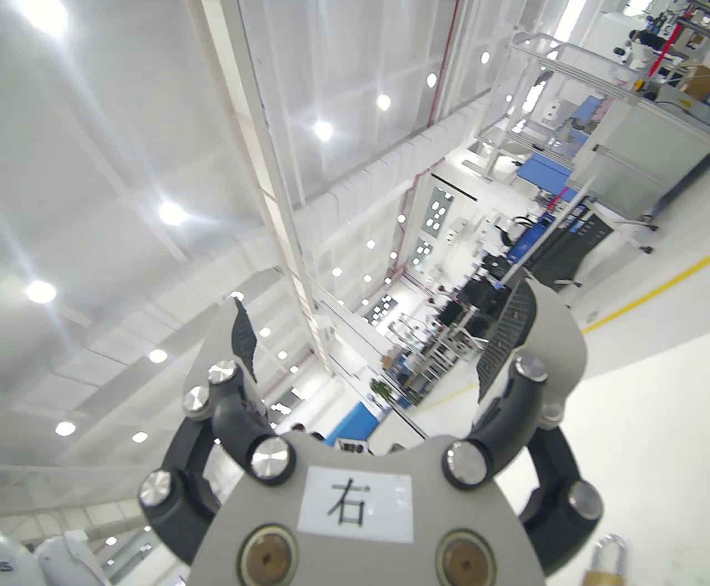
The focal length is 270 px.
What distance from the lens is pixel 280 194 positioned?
11.771 feet

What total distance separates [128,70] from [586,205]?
4.589 metres

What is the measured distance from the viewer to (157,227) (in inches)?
129.95

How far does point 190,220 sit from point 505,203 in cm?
607.5

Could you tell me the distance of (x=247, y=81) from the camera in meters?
2.605

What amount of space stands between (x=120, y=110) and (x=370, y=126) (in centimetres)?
330.7

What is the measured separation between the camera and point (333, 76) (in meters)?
3.407

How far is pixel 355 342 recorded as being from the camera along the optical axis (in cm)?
568.3

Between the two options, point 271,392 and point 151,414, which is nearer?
point 151,414

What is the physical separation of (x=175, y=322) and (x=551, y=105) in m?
5.811

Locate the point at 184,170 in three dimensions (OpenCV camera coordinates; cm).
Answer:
(-217.9, -134.7, 318.3)

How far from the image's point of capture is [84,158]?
7.908 feet

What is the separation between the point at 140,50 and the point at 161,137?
2.735 feet

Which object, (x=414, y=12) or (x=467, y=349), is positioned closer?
(x=414, y=12)

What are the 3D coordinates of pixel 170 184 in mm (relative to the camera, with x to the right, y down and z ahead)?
(-2350, -1166, 3148)

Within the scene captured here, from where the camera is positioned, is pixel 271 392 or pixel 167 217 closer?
pixel 167 217

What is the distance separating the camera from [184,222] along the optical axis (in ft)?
11.576

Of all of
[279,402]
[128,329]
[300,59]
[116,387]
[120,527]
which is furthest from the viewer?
[279,402]

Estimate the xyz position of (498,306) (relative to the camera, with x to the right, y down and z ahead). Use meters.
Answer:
(2.529, 0.504, 4.805)

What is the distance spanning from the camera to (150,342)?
3699 millimetres

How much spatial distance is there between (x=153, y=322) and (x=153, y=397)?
1565 millimetres

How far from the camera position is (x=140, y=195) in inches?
117.21

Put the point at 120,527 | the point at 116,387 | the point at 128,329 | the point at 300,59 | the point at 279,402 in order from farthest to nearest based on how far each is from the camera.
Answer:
the point at 279,402, the point at 120,527, the point at 116,387, the point at 128,329, the point at 300,59
